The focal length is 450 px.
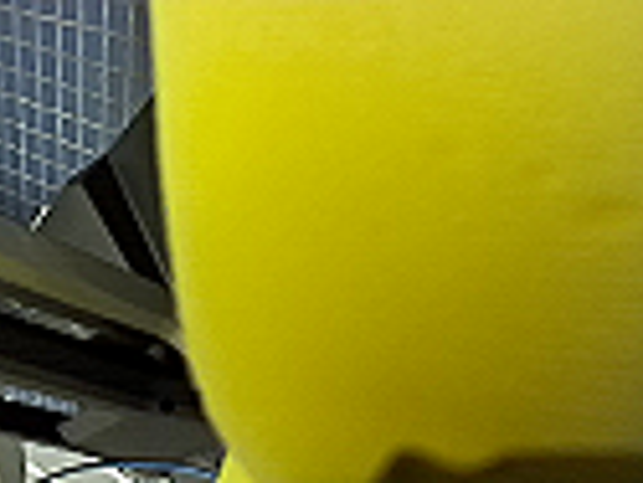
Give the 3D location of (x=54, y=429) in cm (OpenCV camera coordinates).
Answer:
(-18.4, 13.0, 28.8)

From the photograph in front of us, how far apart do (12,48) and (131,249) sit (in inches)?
23.94

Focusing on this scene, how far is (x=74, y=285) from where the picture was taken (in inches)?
9.48

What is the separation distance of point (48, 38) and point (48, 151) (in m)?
0.211

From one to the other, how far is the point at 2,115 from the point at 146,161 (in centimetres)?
61.8

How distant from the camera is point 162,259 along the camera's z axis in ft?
1.566

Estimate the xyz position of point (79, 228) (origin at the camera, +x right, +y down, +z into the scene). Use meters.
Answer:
(-0.268, -0.014, 0.470)

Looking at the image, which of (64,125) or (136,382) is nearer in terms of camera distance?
(136,382)

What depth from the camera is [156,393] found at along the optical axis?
0.874 feet

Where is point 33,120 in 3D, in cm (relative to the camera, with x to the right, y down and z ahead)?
(-56.4, -23.8, 81.8)

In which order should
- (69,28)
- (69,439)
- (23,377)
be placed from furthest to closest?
(69,28), (69,439), (23,377)

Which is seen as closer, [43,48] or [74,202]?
[74,202]

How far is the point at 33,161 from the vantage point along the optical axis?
856mm

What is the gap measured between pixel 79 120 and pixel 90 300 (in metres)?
0.662

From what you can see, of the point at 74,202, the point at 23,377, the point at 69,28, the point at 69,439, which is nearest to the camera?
the point at 23,377

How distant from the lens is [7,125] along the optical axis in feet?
2.779

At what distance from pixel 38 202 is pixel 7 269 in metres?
0.801

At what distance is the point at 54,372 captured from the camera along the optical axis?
0.230 m

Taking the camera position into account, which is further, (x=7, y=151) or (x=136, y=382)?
(x=7, y=151)

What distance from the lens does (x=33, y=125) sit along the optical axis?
32.37 inches

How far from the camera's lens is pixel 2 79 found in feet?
2.656

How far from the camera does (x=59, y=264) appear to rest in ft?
0.785

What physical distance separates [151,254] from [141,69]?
375 mm
